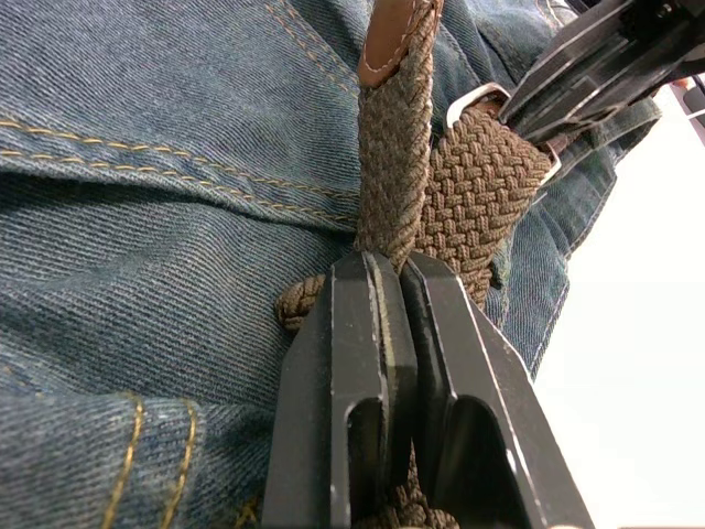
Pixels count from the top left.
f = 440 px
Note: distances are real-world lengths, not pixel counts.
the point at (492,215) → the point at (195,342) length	3 inches.
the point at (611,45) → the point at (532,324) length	4 inches.
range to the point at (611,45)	6 inches.
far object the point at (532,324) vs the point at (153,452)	The point at (532,324).
